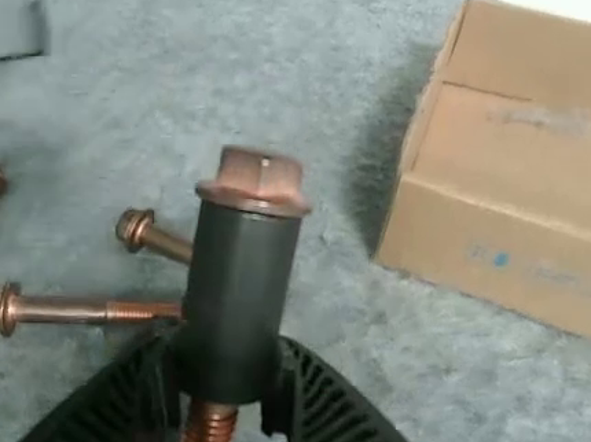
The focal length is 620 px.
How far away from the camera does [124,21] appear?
41.4 cm

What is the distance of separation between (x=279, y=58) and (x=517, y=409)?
10.09 inches

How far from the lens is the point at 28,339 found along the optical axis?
0.769 ft

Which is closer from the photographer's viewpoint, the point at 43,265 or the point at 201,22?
the point at 43,265

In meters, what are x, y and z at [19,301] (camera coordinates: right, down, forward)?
(-0.107, 0.031, 0.234)

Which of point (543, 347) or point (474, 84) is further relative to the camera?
point (474, 84)

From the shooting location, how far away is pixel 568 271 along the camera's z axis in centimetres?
23.4

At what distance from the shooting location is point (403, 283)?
268 mm

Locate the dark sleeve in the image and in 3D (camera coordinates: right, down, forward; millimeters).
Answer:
(239, 302), at (-10, 15, 111)

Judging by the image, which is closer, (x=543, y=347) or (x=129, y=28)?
(x=543, y=347)

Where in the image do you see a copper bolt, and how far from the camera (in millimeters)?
[254, 184], 109 millimeters

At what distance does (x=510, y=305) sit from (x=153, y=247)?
0.488ft

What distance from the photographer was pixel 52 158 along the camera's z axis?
308mm

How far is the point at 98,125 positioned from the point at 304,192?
119 mm

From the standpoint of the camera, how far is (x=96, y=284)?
10.05 inches

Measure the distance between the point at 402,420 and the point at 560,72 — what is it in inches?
8.56

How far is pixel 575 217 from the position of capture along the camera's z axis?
0.309 m

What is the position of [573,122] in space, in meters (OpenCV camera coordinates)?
(0.154, -0.054, 0.356)

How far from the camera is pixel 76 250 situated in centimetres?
26.7
